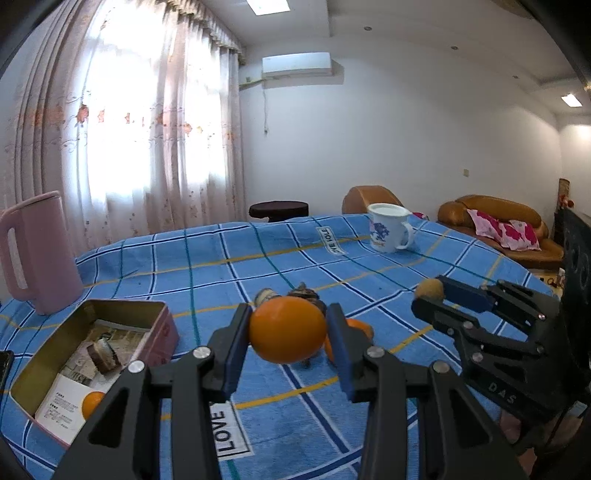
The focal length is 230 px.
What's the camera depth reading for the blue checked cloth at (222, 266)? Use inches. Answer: About 16.9 inches.
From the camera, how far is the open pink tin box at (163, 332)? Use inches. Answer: About 7.7 inches.
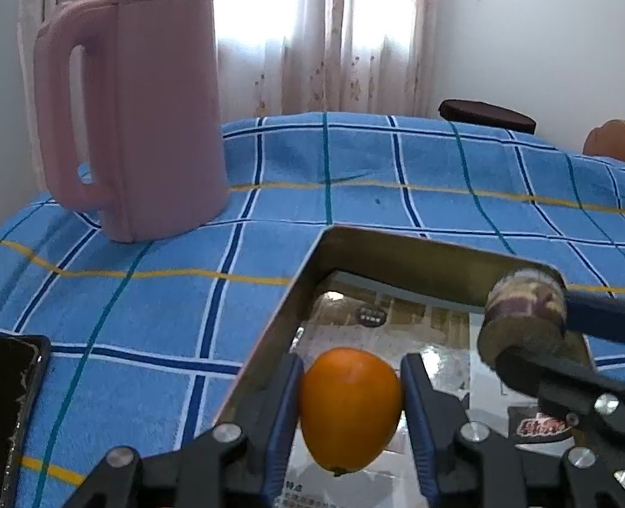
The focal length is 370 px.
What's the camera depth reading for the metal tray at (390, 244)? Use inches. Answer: About 8.4 inches.
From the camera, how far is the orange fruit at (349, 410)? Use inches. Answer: About 3.8 inches.
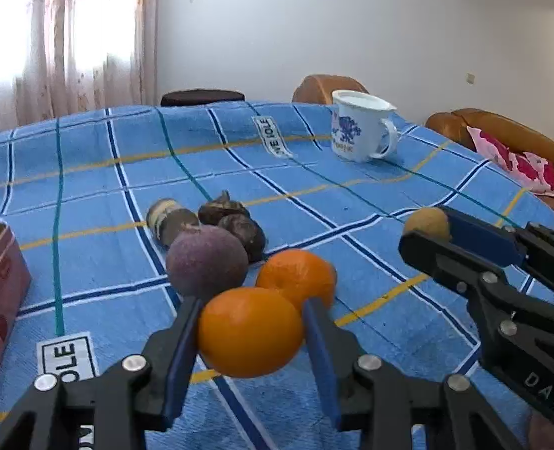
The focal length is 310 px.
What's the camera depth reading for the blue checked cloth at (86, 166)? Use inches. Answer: About 13.3 inches.
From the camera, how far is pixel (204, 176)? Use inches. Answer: About 13.8 inches.
